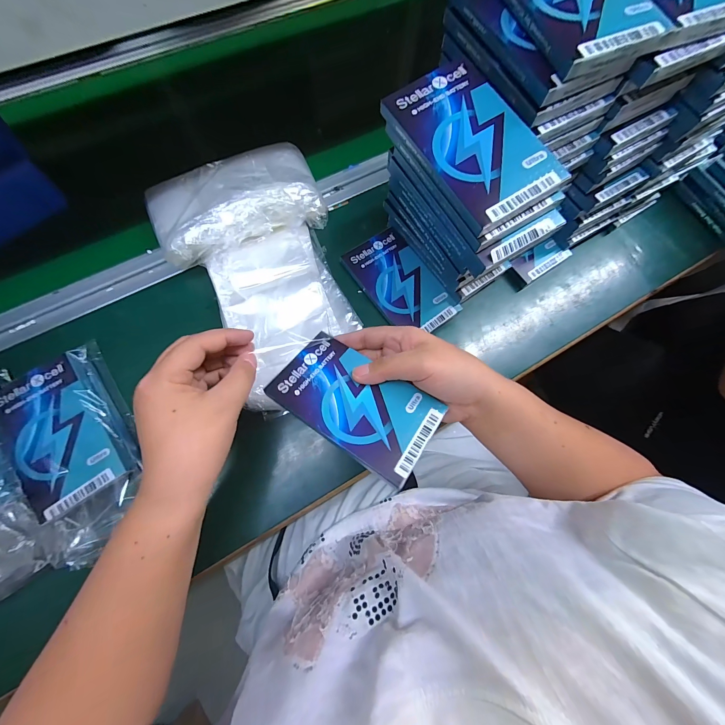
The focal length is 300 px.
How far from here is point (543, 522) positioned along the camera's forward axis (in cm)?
21.7

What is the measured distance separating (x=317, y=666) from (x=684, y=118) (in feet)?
1.687

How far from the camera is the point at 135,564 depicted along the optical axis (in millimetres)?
184

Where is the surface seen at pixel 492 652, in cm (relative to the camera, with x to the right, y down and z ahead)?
(6.2, 13.9, 14.6)

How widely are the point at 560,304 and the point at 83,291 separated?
563 mm

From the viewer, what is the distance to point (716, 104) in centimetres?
28.0

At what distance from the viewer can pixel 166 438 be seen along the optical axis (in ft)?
0.639

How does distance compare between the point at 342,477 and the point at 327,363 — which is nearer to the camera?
the point at 327,363

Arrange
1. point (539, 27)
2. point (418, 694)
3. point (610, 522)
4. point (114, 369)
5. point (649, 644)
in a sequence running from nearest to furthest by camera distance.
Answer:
point (649, 644), point (418, 694), point (610, 522), point (539, 27), point (114, 369)

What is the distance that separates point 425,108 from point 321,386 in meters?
0.230

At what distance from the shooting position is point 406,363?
0.237 metres

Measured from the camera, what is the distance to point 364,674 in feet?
0.558

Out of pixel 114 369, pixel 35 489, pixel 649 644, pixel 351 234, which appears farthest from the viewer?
pixel 351 234

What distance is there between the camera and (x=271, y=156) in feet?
1.214

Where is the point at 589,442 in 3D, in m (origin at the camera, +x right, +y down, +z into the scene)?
(0.194, 0.068, 0.260)

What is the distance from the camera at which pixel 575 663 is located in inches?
5.34

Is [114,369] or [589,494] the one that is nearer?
[589,494]

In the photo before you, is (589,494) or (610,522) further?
(589,494)

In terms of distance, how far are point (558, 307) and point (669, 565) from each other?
284mm

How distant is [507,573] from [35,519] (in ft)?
1.217

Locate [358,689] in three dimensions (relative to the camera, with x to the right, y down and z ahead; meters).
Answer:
(-0.002, 0.177, 0.165)

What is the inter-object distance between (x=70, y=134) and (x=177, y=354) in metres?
0.650

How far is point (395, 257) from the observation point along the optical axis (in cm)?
36.0
